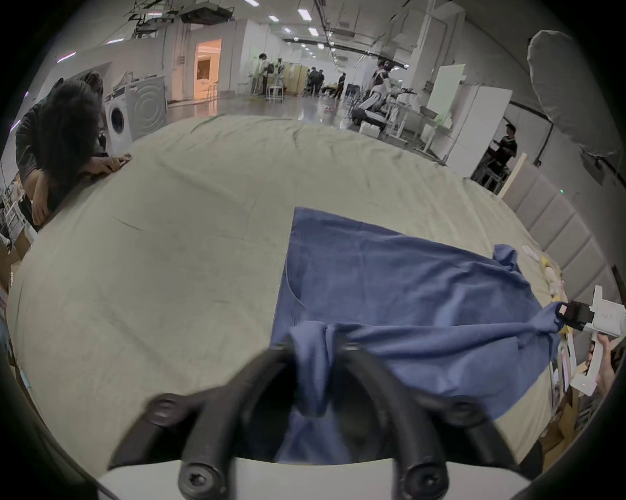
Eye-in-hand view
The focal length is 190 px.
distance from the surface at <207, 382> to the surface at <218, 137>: 605 mm
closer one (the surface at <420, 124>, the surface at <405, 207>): The surface at <405, 207>
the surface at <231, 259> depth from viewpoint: 204 mm
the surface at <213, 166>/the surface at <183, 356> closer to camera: The surface at <183, 356>
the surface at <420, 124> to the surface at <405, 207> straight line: 5130 mm
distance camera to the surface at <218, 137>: 464 mm
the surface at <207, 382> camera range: 118 mm
